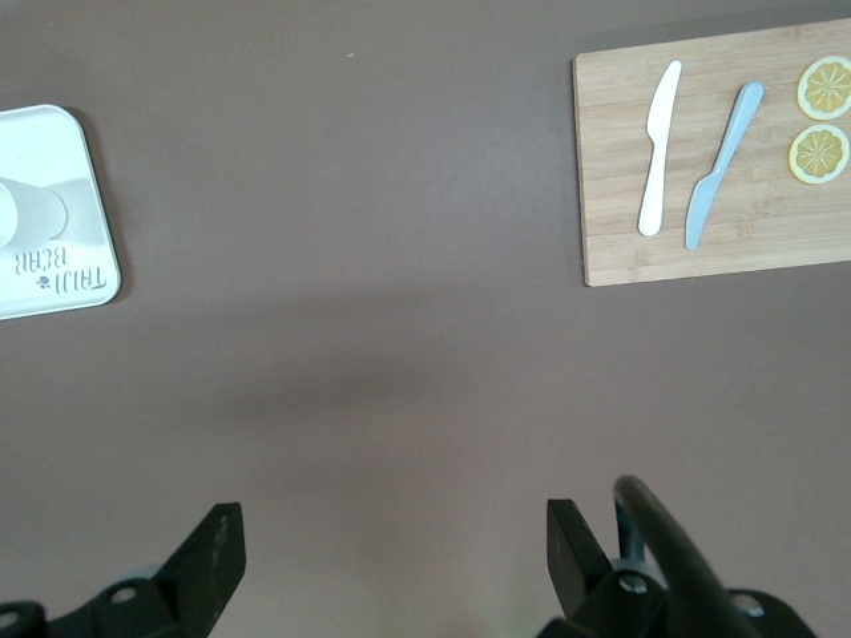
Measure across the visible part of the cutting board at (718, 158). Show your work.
Physical size ≈ 23.9 cm
Endpoints: (706, 37), (730, 271)
Size in pixels = √((730 - 706)² + (271 - 37)²) = 235 px
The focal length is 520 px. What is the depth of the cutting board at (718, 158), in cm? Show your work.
Distance from the camera = focal length × physical size / size in pixels = 520 × 23.9 / 235 = 52.9 cm
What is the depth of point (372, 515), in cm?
63.2
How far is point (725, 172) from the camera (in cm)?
53.0
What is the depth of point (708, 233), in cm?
54.4
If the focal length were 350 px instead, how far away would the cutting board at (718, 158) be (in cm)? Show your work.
Distance from the camera = focal length × physical size / size in pixels = 350 × 23.9 / 235 = 35.6 cm
